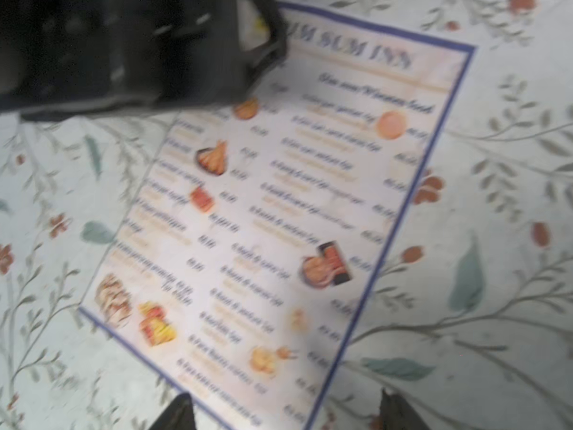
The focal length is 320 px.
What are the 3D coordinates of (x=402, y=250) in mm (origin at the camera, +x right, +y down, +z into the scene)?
(51, 15, 140)

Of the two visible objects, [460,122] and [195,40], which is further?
[460,122]

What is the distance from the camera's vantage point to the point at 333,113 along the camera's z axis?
0.166 m

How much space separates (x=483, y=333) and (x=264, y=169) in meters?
0.121

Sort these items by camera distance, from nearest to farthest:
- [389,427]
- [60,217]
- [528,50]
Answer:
1. [389,427]
2. [528,50]
3. [60,217]

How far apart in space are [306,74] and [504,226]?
4.66 inches

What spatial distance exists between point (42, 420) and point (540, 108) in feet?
0.936

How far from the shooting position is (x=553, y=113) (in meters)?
0.136

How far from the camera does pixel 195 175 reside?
18.1 centimetres

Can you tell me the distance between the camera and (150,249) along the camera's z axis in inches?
7.02

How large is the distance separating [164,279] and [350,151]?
0.115m

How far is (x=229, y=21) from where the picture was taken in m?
0.095

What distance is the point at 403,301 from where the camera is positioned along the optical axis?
0.135 meters

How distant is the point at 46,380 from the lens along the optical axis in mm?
177

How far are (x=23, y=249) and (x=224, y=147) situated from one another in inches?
5.73

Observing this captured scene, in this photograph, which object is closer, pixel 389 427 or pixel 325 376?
pixel 389 427

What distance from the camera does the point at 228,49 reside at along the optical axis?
96mm

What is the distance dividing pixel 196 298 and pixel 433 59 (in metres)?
0.162

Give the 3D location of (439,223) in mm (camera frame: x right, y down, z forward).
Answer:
(67, 4, 139)

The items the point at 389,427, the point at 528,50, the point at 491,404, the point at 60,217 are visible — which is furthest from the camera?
the point at 60,217

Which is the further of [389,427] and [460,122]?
[460,122]

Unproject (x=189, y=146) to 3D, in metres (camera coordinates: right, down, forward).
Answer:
(-0.055, -0.036, 0.187)

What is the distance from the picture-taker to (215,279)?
163mm
